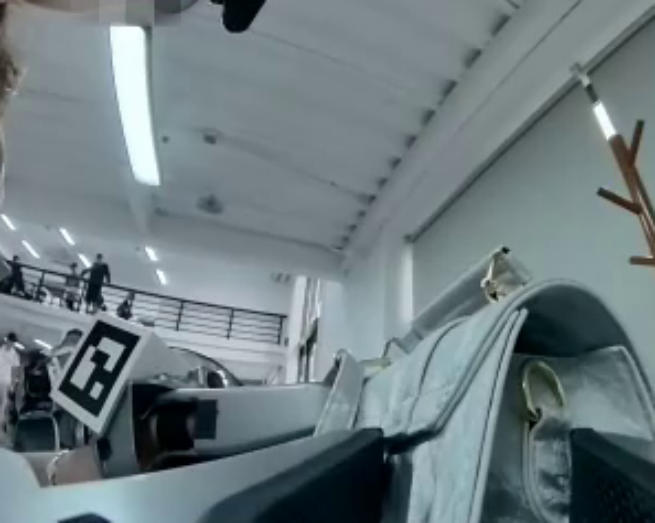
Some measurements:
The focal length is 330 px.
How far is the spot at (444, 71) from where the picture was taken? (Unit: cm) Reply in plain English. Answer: The spot at (444, 71) has a depth from the camera of 166.9 cm.
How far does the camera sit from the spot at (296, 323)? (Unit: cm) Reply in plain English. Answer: Measured from the camera, the spot at (296, 323) is 678.2 cm away.
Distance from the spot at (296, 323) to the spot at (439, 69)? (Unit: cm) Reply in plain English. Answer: Measured point to point, the spot at (439, 69) and the spot at (296, 323) are 572.2 cm apart.
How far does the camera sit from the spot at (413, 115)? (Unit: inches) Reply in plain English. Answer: From the viewpoint of this photo, the spot at (413, 115) is 78.4 in away.
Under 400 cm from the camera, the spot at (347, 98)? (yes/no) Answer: Yes.
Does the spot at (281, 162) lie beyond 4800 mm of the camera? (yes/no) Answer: No.
